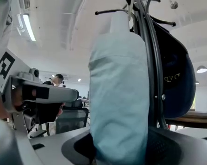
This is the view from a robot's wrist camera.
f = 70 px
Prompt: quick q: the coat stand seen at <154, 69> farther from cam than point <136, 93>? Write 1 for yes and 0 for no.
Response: 1

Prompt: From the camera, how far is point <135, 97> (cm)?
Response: 6.9 cm

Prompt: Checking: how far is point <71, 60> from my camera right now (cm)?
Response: 432.8 cm

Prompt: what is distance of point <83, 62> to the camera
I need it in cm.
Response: 466.1 cm

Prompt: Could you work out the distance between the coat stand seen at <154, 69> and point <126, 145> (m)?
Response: 0.141 m

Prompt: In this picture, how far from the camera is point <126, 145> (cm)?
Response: 5.3 cm

